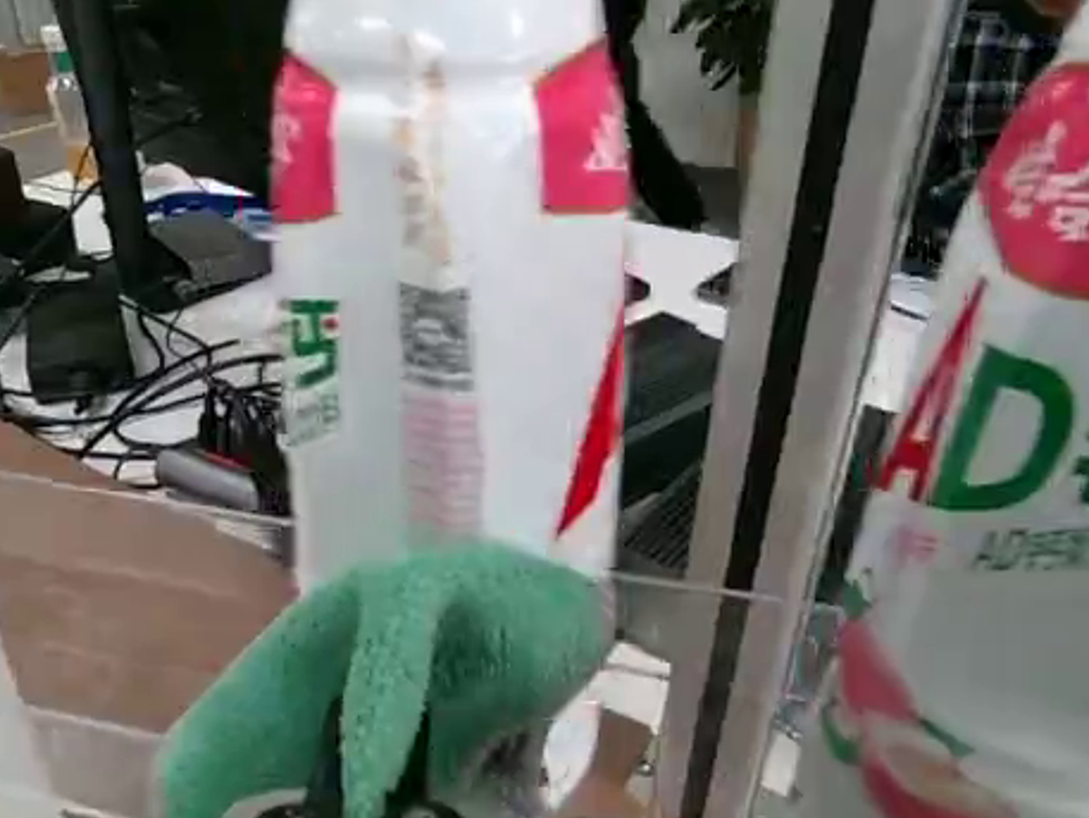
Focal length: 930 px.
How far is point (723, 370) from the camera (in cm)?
28.6
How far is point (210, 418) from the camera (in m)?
0.624
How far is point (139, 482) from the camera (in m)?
0.642
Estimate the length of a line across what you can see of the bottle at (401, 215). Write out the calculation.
Actual size ≈ 5.1 cm
Endpoints: (277, 215), (625, 215)
Size in the image = 625 - 277 = 348 px
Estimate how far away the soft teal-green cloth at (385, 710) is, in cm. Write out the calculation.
Actual size ≈ 4.1 cm
Endpoints: (295, 607), (458, 793)
Size in the image = sqrt((458 - 295)^2 + (793 - 607)^2) = 247 px
Depth = focal length * actual size / size in the image = 930 * 4.1 / 247 = 15.4 cm
